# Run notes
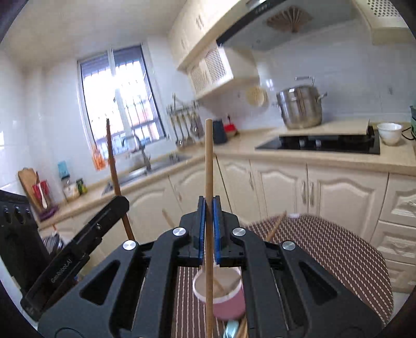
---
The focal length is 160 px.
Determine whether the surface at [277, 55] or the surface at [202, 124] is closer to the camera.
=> surface at [277, 55]
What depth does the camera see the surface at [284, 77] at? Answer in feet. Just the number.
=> 3.5
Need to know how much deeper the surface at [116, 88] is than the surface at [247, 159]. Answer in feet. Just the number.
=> 1.4
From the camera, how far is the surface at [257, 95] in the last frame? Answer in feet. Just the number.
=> 4.5
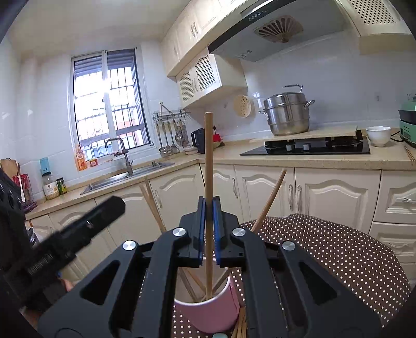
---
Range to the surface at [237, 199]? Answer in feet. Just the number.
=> 3.4
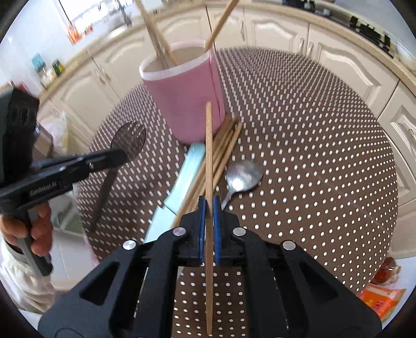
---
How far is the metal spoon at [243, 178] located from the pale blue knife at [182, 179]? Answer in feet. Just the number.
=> 0.2
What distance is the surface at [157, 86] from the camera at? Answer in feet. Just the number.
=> 0.5
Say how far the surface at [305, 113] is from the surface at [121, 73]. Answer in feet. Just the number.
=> 3.6
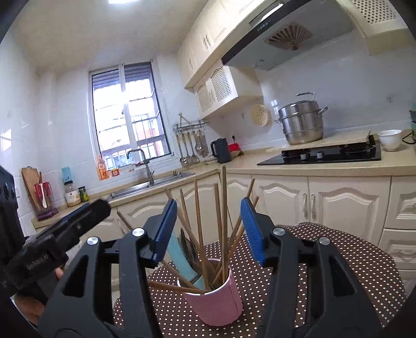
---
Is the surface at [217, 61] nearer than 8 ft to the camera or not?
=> yes
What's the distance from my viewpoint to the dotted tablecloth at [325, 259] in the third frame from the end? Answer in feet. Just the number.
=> 0.7
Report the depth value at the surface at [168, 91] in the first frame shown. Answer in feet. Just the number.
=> 5.5
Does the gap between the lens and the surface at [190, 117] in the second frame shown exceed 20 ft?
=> no
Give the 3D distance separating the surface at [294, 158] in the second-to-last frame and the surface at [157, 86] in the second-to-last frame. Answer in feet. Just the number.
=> 0.6
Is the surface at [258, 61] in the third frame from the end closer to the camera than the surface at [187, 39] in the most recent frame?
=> yes
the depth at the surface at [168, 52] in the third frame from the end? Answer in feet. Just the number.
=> 5.0
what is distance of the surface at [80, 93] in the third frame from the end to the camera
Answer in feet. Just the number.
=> 4.1
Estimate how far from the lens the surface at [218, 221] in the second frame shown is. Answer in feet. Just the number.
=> 0.3
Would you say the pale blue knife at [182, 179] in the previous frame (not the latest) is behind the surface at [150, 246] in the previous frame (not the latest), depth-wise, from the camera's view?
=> yes
